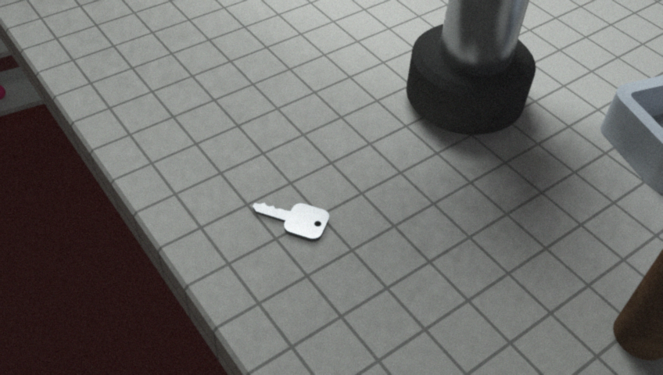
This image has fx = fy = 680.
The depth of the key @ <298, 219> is 348 millimetres.
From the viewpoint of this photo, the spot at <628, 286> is 333 millimetres away.
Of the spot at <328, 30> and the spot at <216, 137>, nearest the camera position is the spot at <216, 137>.
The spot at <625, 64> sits 455 millimetres from the camera.
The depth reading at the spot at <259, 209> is 352 millimetres.
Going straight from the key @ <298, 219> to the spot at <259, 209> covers 21 millimetres.
